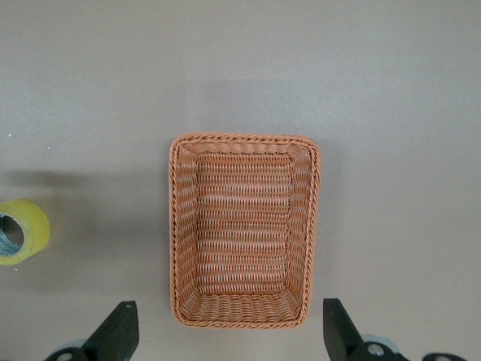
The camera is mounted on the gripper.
What planar move lines the claw up with the basket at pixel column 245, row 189, no forward motion? -> 3 mm to the right, 13 mm up.
Find the depth of the basket. -> ~575 mm.
